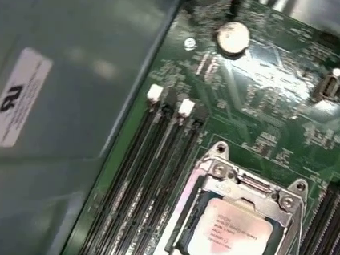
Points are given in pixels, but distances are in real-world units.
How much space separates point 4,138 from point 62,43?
1.40 inches

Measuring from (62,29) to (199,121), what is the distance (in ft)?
0.34

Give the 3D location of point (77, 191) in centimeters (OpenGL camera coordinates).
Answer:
(-5.5, -3.8, -19.1)

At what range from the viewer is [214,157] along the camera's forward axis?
19.8cm

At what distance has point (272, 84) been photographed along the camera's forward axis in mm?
203

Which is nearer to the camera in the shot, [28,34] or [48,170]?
[28,34]

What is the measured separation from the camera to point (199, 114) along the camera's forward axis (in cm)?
18.8

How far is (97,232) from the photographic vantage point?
0.658 ft

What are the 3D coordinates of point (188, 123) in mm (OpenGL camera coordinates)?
(12, 2, -198)

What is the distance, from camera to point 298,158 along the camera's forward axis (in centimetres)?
19.7

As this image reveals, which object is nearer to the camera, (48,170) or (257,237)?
(48,170)

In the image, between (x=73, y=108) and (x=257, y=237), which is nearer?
(x=73, y=108)

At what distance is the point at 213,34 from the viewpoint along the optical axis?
8.24 inches

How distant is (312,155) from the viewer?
196 mm

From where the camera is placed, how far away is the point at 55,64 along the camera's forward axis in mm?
109

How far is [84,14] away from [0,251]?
0.10 meters

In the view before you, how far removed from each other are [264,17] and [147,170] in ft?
0.41
